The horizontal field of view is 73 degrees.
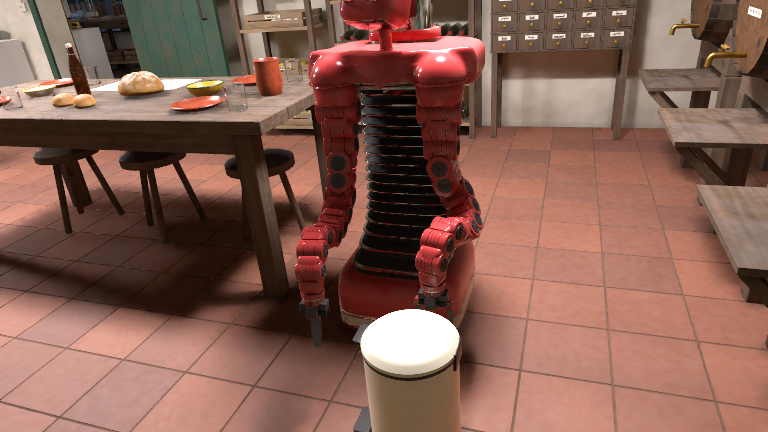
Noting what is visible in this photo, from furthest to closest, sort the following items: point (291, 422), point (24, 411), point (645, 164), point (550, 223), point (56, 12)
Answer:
point (56, 12), point (645, 164), point (550, 223), point (24, 411), point (291, 422)

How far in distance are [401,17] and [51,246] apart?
7.802 feet

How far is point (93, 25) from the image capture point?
8001 millimetres

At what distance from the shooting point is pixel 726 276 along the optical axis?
6.726 feet

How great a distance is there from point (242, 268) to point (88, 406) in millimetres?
872

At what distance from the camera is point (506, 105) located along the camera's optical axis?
13.261 feet

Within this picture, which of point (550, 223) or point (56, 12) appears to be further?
point (56, 12)

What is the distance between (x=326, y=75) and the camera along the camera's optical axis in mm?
1570

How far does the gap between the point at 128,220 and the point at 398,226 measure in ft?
6.245

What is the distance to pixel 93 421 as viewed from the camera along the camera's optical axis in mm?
1622

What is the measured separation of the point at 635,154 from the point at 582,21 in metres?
0.921

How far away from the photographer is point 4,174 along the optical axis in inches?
157.87

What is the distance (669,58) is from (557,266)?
2227mm

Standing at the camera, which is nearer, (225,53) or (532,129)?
(532,129)

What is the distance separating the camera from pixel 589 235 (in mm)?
2431

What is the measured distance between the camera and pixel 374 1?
1410mm

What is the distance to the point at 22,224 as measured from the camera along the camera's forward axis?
3089mm

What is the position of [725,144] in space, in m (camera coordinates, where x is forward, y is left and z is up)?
(1.759, -1.159, 0.243)

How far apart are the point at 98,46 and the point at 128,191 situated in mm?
3516

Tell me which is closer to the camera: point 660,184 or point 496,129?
point 660,184

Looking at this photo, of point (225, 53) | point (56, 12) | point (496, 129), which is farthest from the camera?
point (56, 12)

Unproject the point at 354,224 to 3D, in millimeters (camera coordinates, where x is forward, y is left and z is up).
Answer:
(2734, 156, -45)

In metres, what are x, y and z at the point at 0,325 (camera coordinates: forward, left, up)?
(2.143, 1.586, -0.453)
